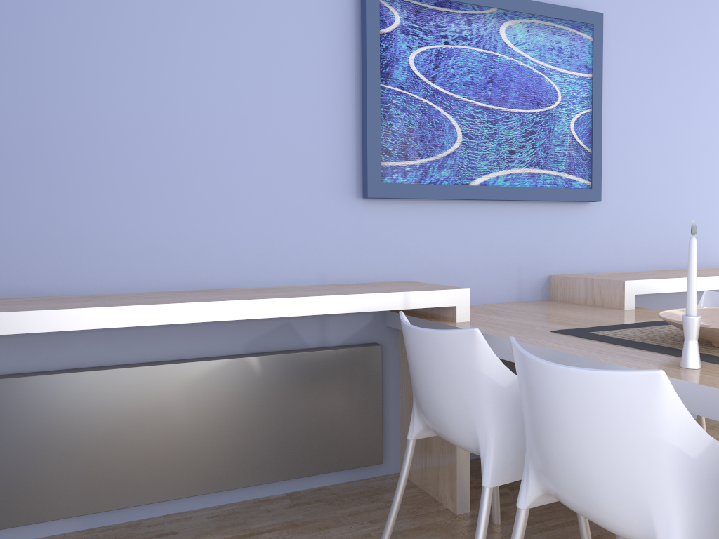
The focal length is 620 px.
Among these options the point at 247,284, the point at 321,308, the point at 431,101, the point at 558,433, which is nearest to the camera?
the point at 558,433

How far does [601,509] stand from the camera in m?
1.26

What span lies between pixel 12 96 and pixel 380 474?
2021mm

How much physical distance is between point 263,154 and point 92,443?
1.21m

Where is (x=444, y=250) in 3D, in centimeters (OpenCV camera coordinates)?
(38, -8, 277)

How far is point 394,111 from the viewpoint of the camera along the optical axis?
2.57 m

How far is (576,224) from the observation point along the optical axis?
3.07 meters

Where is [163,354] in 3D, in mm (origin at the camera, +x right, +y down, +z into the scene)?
(-724, 313, 2305)

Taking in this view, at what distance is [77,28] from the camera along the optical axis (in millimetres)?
2141

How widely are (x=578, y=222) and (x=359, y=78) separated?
4.32 ft

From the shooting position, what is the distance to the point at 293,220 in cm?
248

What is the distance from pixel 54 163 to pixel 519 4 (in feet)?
6.74

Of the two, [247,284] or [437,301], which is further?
[247,284]

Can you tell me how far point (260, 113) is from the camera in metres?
2.41

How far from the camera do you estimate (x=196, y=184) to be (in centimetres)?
233

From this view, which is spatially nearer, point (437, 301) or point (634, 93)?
point (437, 301)

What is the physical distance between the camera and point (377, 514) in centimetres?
232

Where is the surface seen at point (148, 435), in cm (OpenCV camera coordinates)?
(-75, 59, 222)

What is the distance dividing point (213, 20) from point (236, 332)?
1.18m

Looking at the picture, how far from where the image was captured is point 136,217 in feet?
7.37

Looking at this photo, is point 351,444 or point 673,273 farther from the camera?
point 673,273

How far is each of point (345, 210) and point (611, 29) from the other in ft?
5.61

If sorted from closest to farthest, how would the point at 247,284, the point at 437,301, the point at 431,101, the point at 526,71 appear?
the point at 437,301
the point at 247,284
the point at 431,101
the point at 526,71
